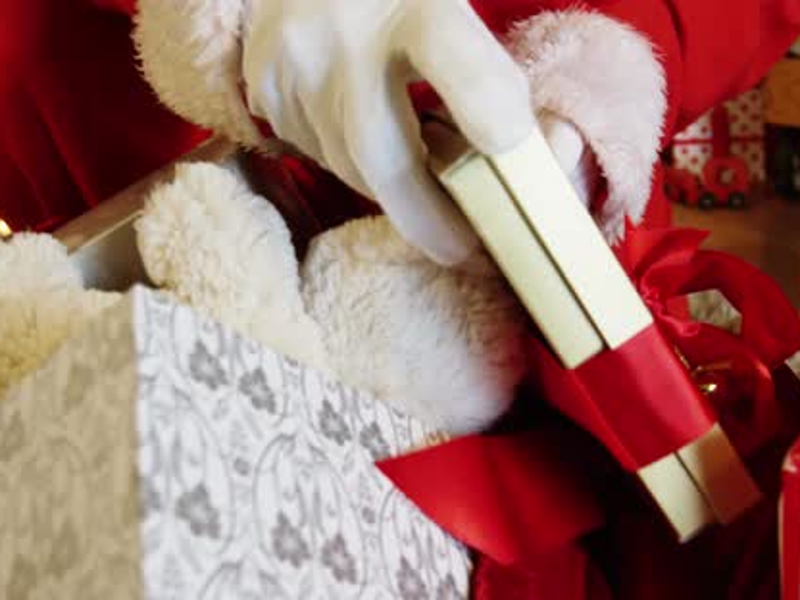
what is distance of the gift box near 725,137 to the camera
(Unit: meters)
2.3
The fur cuff near 600,99 is how far from the camera, in meters?
1.1
If you stretched a string from the fur cuff near 600,99 straight to the gift box near 725,137, how long would it be, in meters?
1.2
